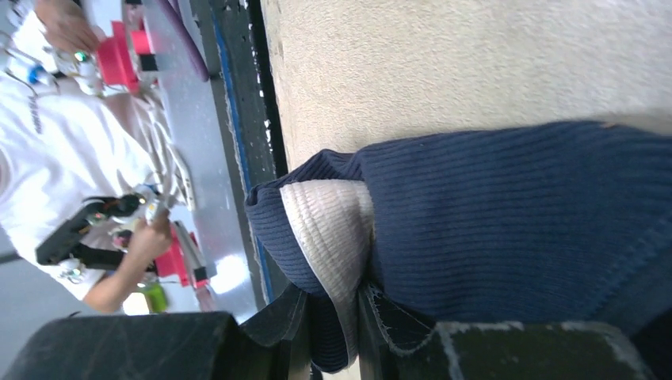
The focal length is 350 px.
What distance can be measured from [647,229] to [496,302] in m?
0.04

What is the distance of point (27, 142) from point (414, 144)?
3.519ft

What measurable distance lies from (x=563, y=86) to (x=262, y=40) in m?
0.18

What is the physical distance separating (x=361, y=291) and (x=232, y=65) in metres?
0.20

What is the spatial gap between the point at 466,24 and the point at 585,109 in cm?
3.5

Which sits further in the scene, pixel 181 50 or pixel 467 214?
pixel 181 50

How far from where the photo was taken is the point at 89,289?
86.6 cm

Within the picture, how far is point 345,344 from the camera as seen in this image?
114 mm

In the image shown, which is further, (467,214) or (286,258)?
(286,258)

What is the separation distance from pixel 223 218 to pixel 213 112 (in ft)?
0.45

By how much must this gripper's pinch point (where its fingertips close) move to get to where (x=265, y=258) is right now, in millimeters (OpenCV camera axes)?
(-61, 17, 140)

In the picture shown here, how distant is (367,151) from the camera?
109mm

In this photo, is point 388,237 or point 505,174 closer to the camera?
point 505,174

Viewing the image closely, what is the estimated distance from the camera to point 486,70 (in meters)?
0.08

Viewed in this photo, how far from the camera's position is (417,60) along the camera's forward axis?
10.0 cm

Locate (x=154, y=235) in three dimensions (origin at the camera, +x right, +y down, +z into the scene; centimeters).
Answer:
(-47.4, 10.4, 86.4)

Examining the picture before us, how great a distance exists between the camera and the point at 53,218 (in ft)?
2.89

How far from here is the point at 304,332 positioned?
77mm

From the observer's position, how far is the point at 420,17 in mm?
95

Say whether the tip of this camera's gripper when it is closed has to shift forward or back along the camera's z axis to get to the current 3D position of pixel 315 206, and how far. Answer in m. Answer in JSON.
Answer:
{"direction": "back", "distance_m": 0.036}

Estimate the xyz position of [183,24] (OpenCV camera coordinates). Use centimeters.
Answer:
(-14.8, -15.8, 31.8)

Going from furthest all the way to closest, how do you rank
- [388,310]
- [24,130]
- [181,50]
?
[24,130] > [181,50] > [388,310]

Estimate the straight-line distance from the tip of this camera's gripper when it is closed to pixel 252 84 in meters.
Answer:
0.14

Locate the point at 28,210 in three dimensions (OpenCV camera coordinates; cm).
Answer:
(-79.3, 4.0, 85.8)

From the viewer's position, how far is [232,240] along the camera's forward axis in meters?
0.38

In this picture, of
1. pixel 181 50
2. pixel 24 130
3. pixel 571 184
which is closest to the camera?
pixel 571 184

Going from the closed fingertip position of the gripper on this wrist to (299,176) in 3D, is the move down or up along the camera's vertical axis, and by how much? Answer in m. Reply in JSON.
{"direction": "up", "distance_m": 0.043}
